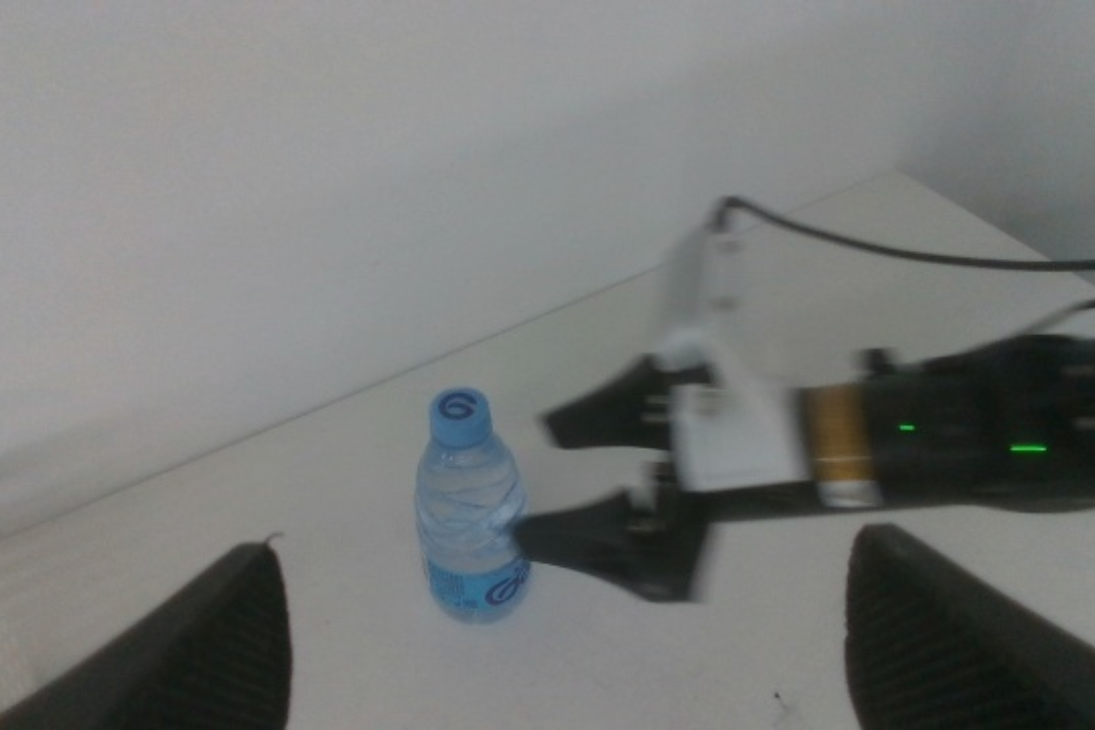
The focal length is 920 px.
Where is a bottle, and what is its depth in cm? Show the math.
Pixel: (471, 499)
Endpoints: (416, 506), (525, 503)
Size in pixels = sqrt((525 - 416)^2 + (506 - 503)^2) = 109 px
True size: about 6.0 cm
Distance from the camera = focal length * true size / size in pixels = 920 * 6.0 / 109 = 50.6 cm
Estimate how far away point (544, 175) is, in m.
0.680
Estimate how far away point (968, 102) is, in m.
0.910
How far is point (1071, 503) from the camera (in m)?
0.335
